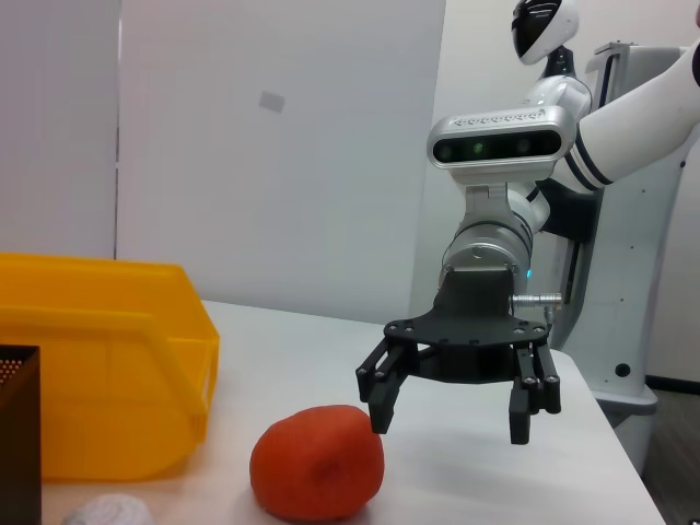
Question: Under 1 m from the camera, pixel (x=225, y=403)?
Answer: Yes.

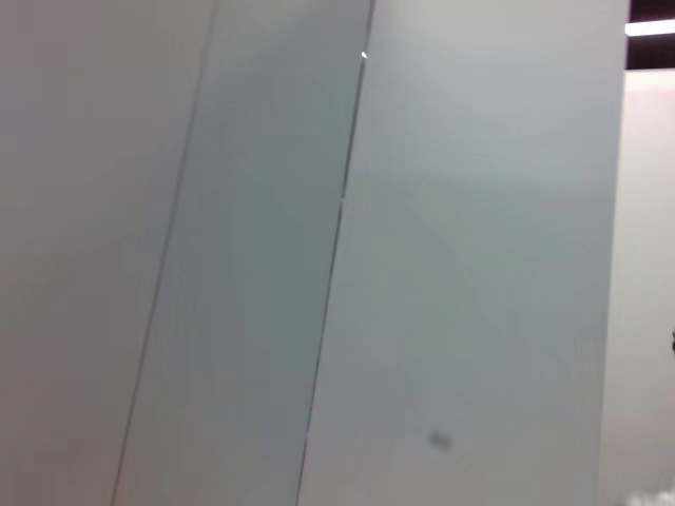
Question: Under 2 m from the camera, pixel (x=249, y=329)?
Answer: Yes.

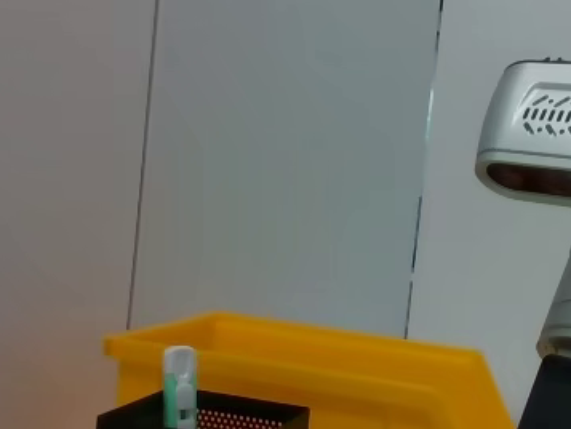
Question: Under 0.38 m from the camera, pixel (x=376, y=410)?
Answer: No.

